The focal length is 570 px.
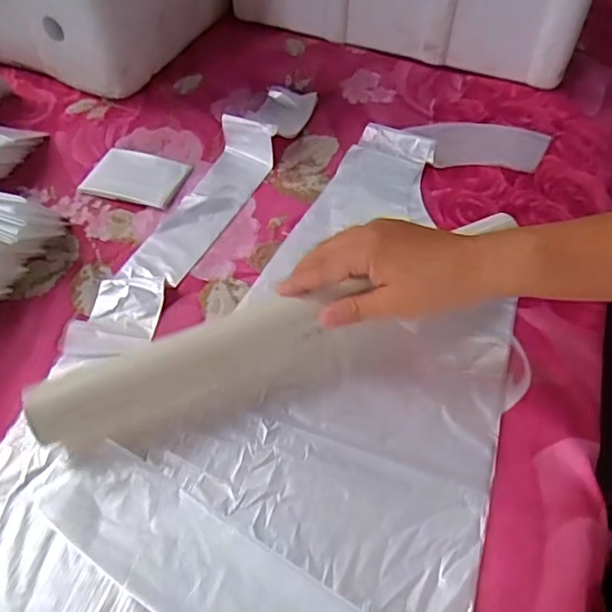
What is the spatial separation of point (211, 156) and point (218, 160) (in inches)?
0.69

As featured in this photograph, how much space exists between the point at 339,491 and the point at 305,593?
0.203 ft

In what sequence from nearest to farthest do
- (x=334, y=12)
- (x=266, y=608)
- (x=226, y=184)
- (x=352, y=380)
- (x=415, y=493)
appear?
(x=266, y=608), (x=415, y=493), (x=352, y=380), (x=226, y=184), (x=334, y=12)

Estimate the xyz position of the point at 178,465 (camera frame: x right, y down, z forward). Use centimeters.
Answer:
(-8.1, 10.1, 36.5)

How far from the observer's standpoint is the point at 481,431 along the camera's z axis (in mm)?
381

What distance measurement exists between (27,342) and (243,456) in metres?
0.181

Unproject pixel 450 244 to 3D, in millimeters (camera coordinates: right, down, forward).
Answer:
(88, -37, 348)

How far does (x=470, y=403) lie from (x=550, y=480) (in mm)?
68

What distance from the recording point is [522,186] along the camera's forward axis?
0.530 m

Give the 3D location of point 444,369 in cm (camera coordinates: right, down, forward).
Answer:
(9.9, 4.5, 41.3)

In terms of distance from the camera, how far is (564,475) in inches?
14.30

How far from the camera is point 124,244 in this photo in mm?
480

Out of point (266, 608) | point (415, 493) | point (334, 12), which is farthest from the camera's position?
point (334, 12)

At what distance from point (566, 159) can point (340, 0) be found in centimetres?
28.9

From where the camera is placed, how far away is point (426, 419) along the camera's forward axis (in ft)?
1.278

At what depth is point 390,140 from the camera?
0.549 metres

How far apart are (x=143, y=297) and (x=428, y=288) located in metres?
0.217

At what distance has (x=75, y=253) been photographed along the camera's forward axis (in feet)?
1.552

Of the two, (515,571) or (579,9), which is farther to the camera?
(579,9)

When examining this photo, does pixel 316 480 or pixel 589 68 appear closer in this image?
pixel 316 480

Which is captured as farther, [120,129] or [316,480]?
[120,129]

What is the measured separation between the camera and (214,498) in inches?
13.88

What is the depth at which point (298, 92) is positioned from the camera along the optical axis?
1.986 ft
